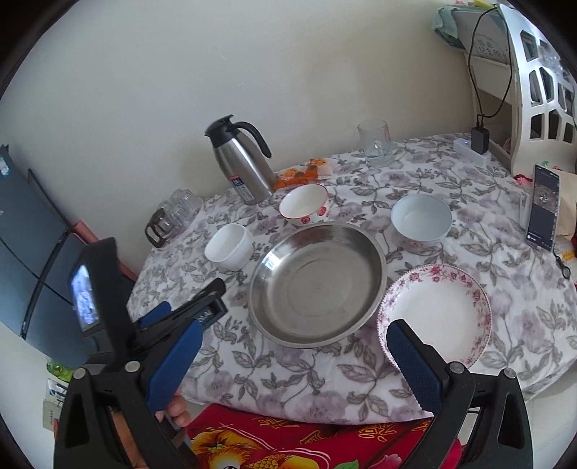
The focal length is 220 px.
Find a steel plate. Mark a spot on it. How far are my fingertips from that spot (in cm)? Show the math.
Where the fingertips would meet: at (294, 315), depth ≈ 12.9 cm
Steel plate: at (321, 282), depth ≈ 36.9 cm
Forward = object depth − fingertip depth = 36.9 − 12.9 = 24.0 cm
Right of the fingertips ≈ 4.8 cm
Down from the fingertips ≈ 1.1 cm
Distance = √(forward² + right² + down²) = √(24.0² + 4.8² + 1.1²) = 24.5 cm
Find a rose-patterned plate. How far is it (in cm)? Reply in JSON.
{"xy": [439, 300], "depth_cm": 28.2}
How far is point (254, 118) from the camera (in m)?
0.60
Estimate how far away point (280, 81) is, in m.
0.50
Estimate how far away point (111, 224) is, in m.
1.04
